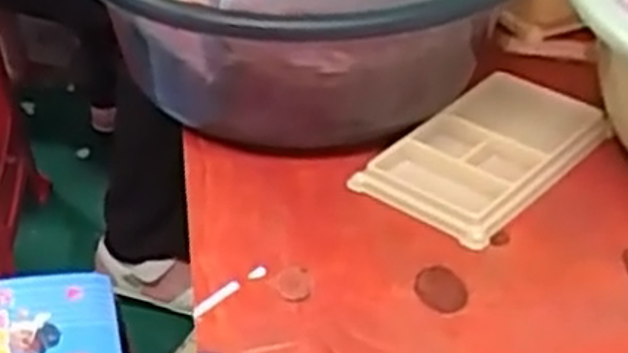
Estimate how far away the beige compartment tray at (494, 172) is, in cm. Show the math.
Edge pixels: (347, 185), (610, 132)
Real size ≈ 14.3 cm
Size in the image = √((610 − 347)² + (185 − 132)²) = 268 px
Focal length ≈ 1030 px
Distance = focal length × real size / size in the image = 1030 × 14.3 / 268 = 55.0 cm
